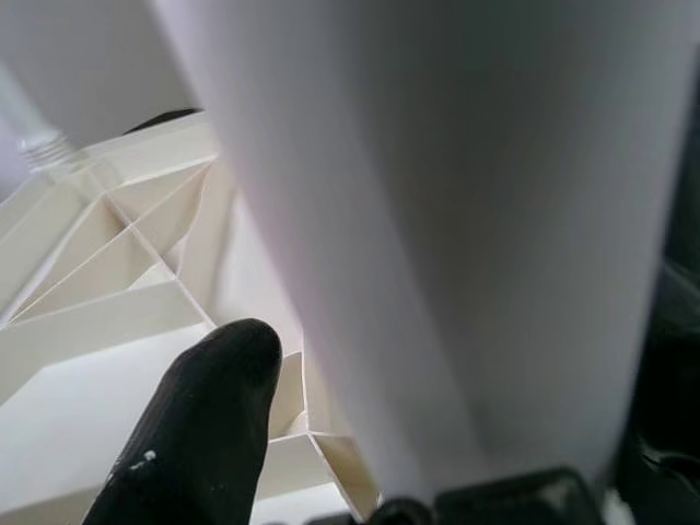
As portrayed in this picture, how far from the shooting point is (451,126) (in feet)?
0.18

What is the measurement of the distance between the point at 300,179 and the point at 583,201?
39 millimetres

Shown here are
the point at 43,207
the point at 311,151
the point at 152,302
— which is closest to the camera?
the point at 311,151

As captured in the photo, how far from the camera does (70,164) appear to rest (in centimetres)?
35.7

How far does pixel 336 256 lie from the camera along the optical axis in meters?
0.07

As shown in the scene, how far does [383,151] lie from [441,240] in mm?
15

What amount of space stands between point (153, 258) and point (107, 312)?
58 mm

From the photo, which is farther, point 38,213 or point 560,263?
point 38,213

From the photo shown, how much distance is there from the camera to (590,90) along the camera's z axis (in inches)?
2.17

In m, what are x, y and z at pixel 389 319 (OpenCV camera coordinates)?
(0.006, 0.010, 0.068)

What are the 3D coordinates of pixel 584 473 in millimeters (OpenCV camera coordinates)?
(34, 32, 64)

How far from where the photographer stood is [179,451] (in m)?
0.06

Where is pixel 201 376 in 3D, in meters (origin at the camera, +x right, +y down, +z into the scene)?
(-0.025, 0.020, 0.072)

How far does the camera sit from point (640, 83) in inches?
2.21

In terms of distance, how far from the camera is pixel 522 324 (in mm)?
65

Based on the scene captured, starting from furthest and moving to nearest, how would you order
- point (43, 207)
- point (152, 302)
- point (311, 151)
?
point (43, 207) > point (152, 302) > point (311, 151)

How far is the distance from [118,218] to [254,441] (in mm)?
262

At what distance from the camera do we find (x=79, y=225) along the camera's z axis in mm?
278

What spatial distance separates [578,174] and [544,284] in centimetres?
1.6

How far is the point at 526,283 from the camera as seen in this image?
2.52 inches

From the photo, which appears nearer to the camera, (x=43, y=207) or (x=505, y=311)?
(x=505, y=311)

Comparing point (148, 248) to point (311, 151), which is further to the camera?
point (148, 248)

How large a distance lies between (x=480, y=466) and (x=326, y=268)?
40mm
